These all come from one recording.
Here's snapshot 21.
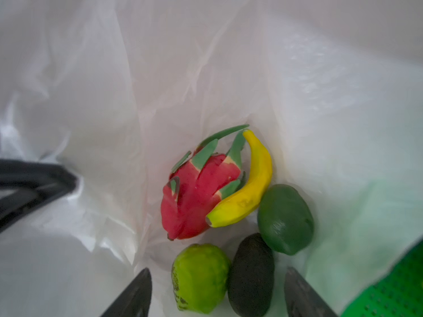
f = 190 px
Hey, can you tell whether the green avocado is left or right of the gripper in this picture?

Right.

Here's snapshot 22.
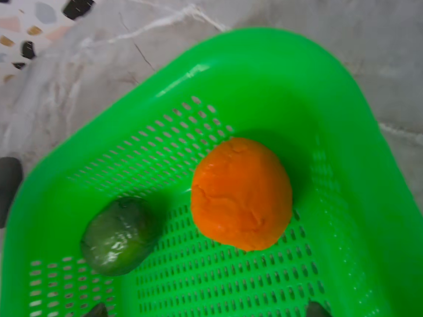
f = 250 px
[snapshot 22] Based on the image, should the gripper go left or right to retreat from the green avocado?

Right.

